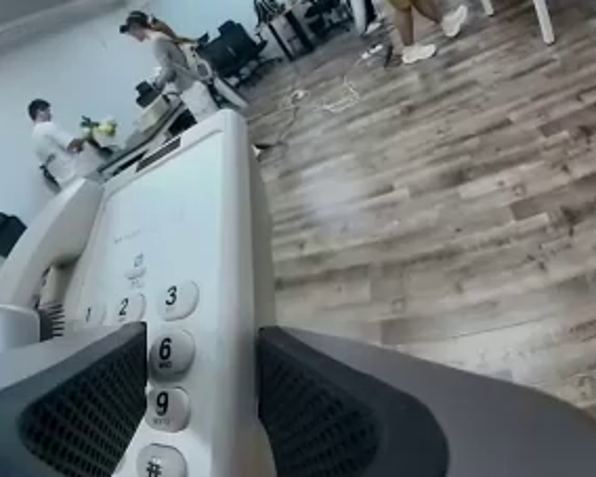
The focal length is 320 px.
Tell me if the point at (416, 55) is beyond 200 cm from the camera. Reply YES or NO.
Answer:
YES
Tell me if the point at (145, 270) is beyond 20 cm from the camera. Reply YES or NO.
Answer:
NO
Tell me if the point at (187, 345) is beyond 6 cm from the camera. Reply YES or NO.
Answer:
YES
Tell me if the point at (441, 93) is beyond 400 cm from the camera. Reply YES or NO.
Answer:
NO
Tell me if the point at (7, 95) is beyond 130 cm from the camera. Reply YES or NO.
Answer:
YES
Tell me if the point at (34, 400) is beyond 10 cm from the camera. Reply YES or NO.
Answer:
NO
